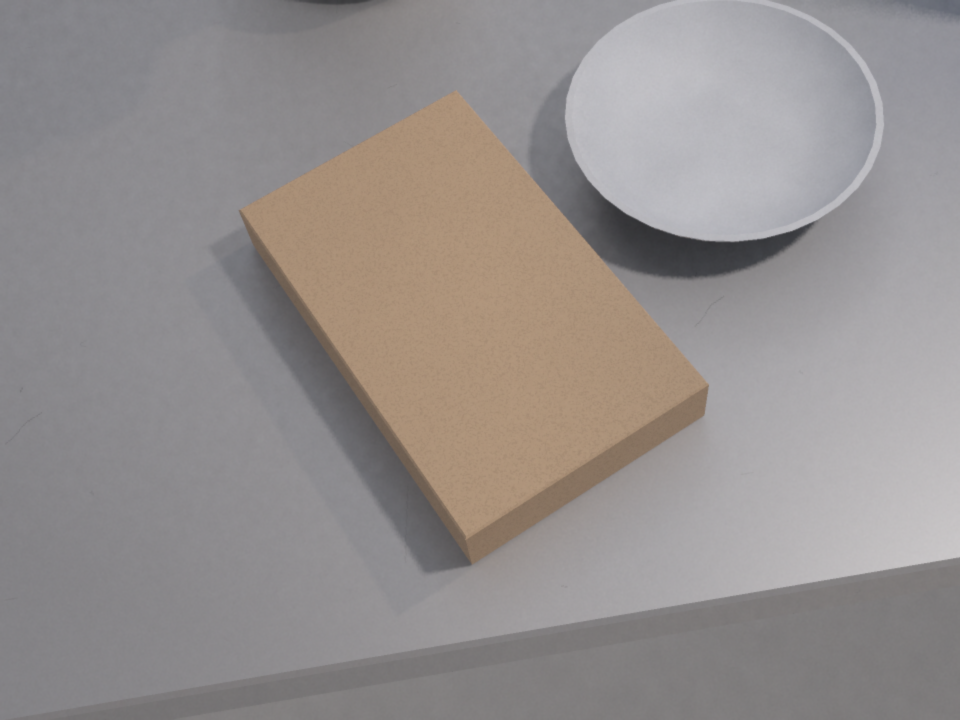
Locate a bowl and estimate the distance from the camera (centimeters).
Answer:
(724, 118), 56.5 centimeters

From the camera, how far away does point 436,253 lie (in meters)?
0.515

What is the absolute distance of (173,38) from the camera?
621 mm

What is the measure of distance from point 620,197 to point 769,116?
0.279ft

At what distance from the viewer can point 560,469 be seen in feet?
1.526

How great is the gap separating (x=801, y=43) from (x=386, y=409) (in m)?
0.248

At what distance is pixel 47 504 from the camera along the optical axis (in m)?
0.506

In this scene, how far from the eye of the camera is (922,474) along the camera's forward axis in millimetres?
481

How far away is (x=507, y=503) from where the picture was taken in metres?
0.460

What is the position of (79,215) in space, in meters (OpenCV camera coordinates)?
(-0.178, -0.064, 0.574)

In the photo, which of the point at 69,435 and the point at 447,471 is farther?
the point at 69,435

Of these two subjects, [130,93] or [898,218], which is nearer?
[898,218]

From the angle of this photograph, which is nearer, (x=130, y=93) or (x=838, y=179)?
(x=838, y=179)

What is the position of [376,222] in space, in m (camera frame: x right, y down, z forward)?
(-0.042, -0.056, 0.525)

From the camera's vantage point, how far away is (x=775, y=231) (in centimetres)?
50.7

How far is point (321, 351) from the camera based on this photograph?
0.529 metres

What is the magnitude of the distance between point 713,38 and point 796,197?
0.291 feet

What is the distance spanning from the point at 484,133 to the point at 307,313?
0.108m
